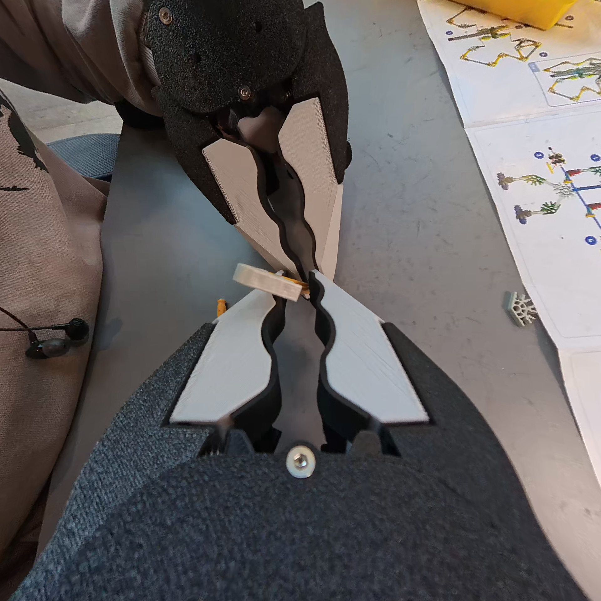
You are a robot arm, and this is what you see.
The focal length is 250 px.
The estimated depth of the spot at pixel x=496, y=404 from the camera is 14.9 cm.
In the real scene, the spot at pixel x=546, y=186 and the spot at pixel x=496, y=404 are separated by 16.8 cm, point to point.
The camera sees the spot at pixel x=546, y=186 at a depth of 19.0 cm.
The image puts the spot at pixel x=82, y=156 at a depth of 33.9 cm.
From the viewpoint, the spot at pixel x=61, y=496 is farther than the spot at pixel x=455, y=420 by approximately 9.6 cm.
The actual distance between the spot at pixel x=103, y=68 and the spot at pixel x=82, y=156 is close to 18.2 cm.
